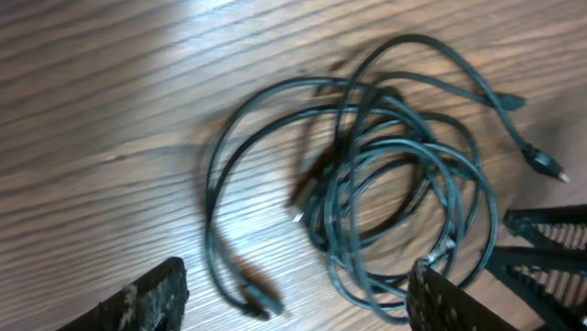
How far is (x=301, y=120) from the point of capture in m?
0.185

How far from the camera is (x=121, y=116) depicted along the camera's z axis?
15.3cm

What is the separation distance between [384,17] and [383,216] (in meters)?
0.130

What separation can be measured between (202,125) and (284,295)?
0.436ft

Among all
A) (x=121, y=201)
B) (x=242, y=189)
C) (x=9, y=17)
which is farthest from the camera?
(x=242, y=189)

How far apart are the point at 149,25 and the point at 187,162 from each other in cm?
6.5

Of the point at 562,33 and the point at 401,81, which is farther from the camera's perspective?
the point at 562,33

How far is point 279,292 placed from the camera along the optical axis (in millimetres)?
232

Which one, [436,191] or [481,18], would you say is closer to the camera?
[481,18]

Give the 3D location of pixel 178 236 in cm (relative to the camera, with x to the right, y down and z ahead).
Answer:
(-6.2, 3.8, 18.8)

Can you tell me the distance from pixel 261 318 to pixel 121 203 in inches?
4.76

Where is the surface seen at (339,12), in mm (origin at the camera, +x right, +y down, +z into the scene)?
(23, -76, 168)

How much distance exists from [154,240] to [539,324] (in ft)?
1.506

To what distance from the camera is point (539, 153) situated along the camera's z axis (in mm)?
241

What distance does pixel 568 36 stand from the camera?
0.756 ft

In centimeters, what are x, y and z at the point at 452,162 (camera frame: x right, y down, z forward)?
(11.1, -0.2, 23.5)

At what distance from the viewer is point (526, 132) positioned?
0.256 meters

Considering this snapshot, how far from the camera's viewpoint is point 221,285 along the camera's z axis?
0.676 feet

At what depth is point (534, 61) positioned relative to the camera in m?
0.229

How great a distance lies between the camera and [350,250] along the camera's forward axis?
0.217m

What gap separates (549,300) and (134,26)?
0.900 feet

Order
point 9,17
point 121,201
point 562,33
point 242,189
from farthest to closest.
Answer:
point 562,33 > point 242,189 > point 121,201 > point 9,17

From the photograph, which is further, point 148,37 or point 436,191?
point 436,191
